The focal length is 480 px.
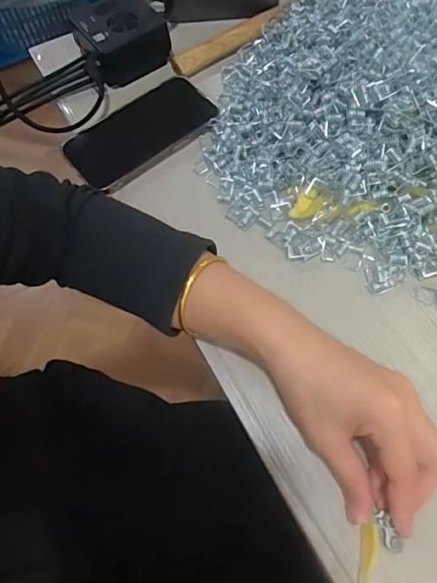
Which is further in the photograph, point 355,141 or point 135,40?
point 135,40

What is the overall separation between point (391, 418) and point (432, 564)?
0.382 feet

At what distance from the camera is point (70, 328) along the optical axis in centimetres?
122.7

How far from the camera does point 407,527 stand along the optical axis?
30.3cm

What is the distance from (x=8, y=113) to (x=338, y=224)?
0.33 metres

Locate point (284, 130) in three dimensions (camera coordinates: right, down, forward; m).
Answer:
(0.059, -0.144, 0.410)

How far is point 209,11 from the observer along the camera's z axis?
0.50m

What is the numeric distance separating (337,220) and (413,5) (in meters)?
0.20

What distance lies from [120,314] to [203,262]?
0.93 metres

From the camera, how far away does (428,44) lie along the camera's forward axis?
36.4 cm

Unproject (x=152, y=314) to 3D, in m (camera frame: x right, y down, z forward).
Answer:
(-0.049, 0.016, 0.365)

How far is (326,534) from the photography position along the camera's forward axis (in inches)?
13.06

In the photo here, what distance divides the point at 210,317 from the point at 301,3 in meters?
0.37

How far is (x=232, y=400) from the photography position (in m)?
0.36

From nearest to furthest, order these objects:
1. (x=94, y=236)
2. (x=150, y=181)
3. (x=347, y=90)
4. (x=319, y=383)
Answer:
(x=319, y=383) < (x=94, y=236) < (x=347, y=90) < (x=150, y=181)

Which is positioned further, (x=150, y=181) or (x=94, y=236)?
(x=150, y=181)

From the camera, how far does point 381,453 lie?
29.0cm

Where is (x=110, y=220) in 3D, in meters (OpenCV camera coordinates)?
(-0.080, -0.054, 0.353)

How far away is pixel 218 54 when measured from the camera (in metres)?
0.49

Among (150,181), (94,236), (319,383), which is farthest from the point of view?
(150,181)

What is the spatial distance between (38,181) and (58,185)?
0.046 feet

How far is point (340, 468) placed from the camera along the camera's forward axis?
1.012 ft

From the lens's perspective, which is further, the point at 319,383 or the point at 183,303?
the point at 183,303
